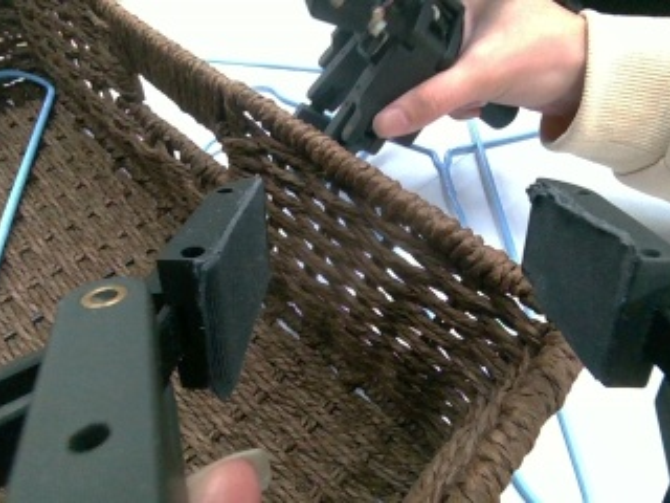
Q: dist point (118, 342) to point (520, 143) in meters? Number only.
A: 0.352
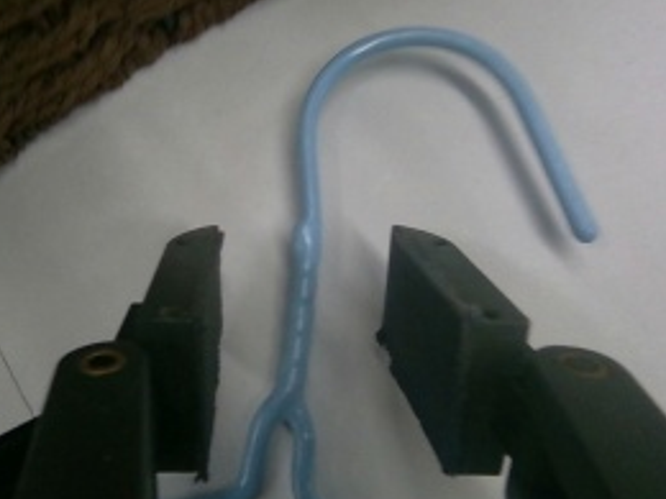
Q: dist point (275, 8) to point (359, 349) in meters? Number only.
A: 0.081
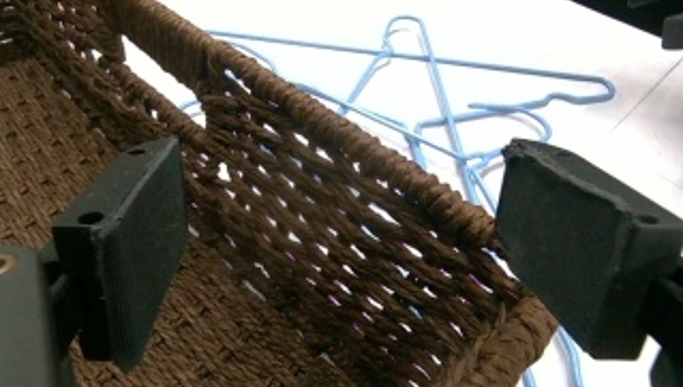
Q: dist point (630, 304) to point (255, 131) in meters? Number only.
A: 0.137
